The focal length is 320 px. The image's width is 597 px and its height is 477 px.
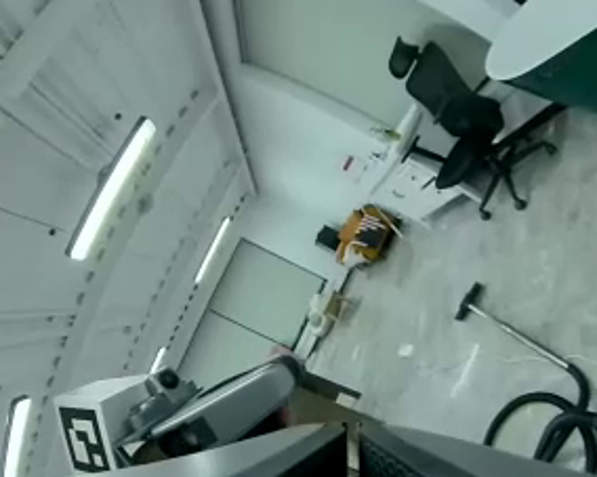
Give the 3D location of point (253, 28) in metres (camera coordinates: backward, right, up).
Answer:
(-2.700, -0.451, 1.917)

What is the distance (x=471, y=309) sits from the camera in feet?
5.398

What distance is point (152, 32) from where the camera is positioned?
225.2 cm

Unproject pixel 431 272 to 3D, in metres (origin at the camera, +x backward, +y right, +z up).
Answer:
(-2.531, 1.129, -0.276)

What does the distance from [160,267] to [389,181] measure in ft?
11.475

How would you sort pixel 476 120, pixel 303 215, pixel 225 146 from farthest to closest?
pixel 303 215, pixel 225 146, pixel 476 120

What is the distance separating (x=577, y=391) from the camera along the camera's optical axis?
72.1 cm

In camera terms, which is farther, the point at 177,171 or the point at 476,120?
the point at 177,171

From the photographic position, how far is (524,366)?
3.382 ft

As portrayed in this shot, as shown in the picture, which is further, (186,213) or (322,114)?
(186,213)

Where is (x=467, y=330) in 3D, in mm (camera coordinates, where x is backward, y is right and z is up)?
(-1584, 950, -516)

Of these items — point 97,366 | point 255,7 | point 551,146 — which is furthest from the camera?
point 97,366

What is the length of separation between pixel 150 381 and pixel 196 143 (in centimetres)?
401.6

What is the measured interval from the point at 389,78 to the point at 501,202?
4.535 feet

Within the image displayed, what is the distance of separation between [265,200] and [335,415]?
14.088 ft

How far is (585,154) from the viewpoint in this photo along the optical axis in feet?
3.948

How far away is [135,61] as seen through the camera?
2294 mm

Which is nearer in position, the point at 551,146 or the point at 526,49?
the point at 526,49

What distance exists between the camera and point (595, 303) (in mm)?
824

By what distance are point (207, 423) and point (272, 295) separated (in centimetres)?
545.3

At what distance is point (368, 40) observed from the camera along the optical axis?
222.2 cm

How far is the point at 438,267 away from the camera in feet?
8.037

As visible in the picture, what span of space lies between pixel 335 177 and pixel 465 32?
110.45 inches
